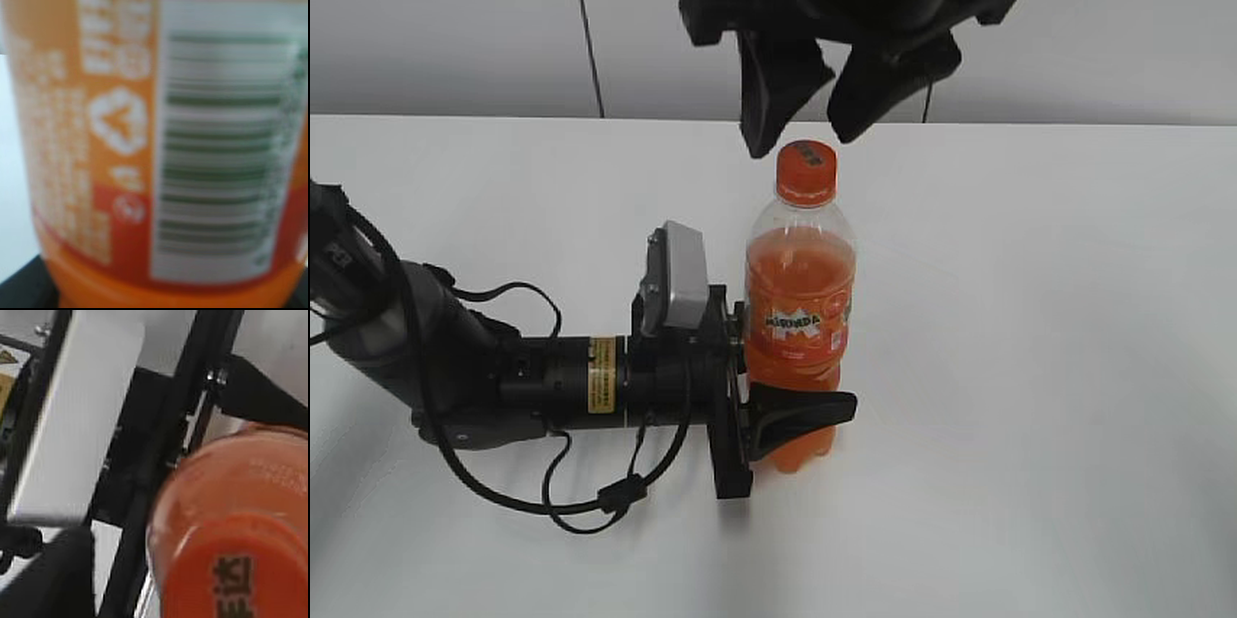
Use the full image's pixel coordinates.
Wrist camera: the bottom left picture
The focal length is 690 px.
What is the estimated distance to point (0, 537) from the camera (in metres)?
0.322

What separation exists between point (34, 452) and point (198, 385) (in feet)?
0.297

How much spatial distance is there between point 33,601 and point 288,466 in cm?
8.5

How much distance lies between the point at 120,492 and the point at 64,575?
0.533ft

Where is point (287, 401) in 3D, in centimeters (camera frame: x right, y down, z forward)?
(5.2, -2.5, 26.7)

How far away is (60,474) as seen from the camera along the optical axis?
207 mm

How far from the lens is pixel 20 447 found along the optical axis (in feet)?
0.690

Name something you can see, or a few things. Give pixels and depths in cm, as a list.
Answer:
- cap (236, 604): 12.1 cm

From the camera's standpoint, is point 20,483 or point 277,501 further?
point 20,483

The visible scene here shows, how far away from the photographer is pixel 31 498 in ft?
0.680

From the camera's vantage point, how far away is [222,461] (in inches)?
6.59

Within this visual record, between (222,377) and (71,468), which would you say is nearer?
(71,468)

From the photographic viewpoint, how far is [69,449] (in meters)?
0.206

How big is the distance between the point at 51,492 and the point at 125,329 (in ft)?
0.173

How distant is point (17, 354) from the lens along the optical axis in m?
0.279

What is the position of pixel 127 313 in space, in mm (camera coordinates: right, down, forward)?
(-8, -45, 208)

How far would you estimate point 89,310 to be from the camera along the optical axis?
0.663 ft

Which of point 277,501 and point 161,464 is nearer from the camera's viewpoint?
point 277,501
